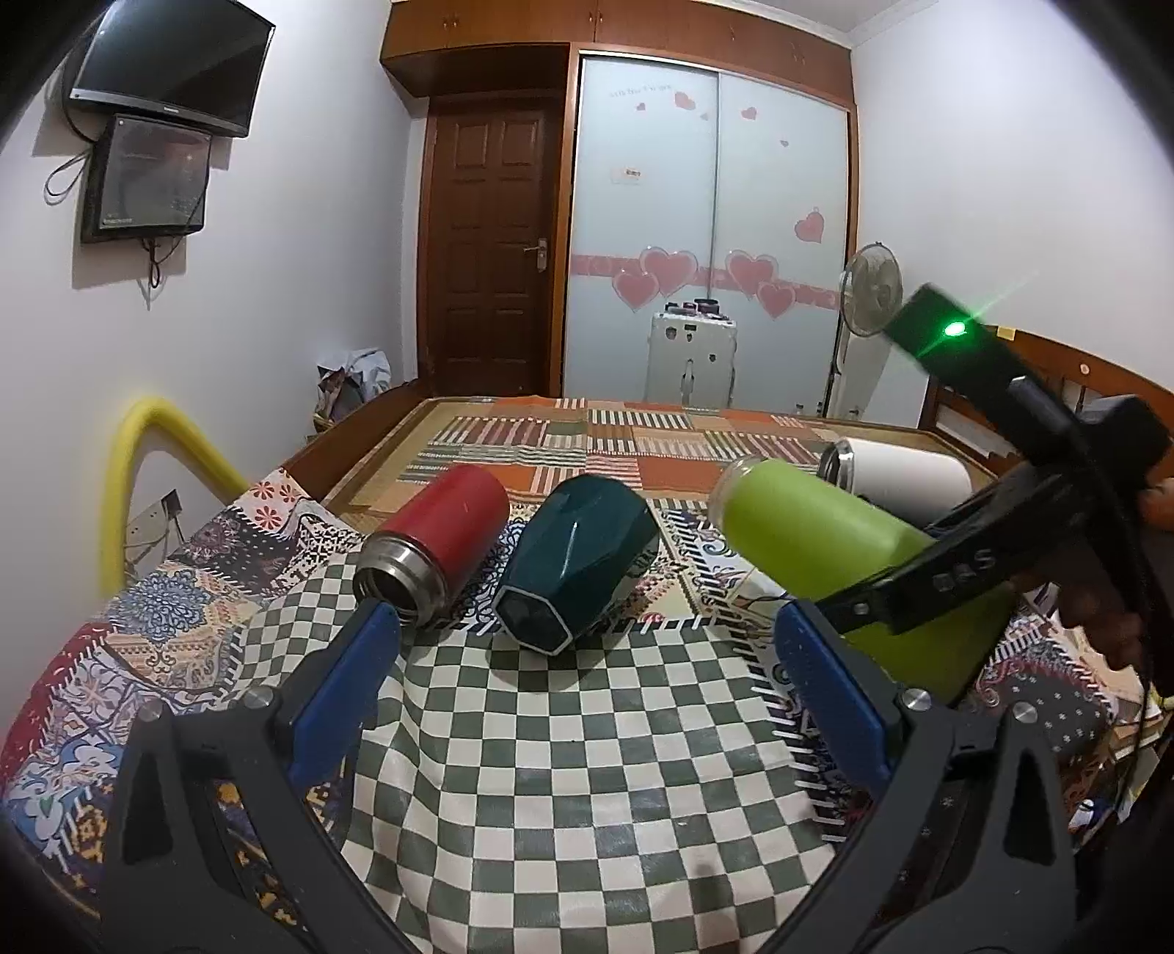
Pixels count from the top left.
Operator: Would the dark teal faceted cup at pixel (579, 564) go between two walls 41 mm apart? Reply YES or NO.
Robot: NO
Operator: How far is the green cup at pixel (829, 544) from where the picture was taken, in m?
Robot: 0.19 m
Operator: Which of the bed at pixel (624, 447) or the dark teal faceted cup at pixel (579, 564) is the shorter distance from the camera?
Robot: the dark teal faceted cup
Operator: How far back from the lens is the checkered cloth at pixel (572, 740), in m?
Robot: 0.17 m
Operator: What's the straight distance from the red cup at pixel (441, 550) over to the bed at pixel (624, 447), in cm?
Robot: 84 cm
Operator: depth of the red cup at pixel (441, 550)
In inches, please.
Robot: 9 in
